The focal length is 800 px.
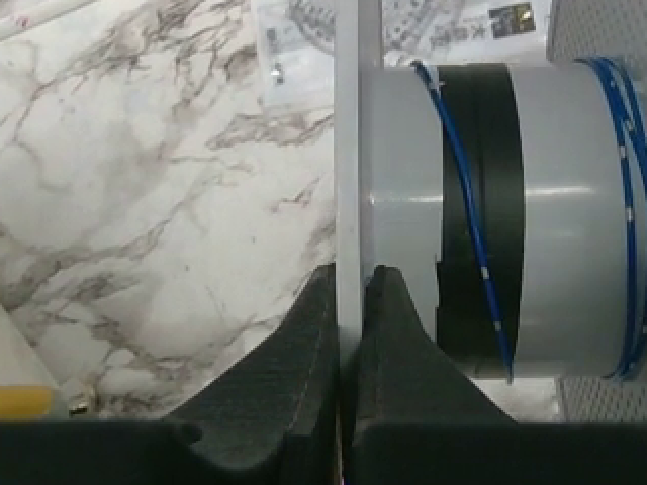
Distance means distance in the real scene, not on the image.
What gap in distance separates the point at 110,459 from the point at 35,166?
1.714ft

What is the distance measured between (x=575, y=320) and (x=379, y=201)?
0.165ft

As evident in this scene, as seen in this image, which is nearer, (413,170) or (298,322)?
(298,322)

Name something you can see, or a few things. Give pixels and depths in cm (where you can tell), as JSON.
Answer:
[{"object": "paper label", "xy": [431, 23], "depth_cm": 46.9}, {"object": "white spool", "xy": [532, 213], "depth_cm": 16.2}, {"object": "cable", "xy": [627, 192]}]

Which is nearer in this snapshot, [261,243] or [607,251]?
[607,251]

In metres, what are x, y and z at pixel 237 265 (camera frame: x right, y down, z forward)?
(-0.051, 0.013, 0.484)

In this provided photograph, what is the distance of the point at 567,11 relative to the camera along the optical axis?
211 mm

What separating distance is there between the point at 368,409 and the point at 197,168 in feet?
1.401

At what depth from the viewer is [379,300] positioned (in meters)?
0.122

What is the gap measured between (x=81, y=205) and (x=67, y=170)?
0.025 m

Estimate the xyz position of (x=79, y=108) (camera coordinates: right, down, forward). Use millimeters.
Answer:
(-156, -87, 520)

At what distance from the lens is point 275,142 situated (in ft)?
1.597

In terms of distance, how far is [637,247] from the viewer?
0.526ft

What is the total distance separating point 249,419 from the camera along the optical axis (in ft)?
0.265

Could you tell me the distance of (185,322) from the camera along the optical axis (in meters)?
0.488

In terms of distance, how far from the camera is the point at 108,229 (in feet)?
1.661

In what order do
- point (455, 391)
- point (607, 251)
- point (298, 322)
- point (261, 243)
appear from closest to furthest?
point (455, 391)
point (298, 322)
point (607, 251)
point (261, 243)

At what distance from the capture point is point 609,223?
0.528ft
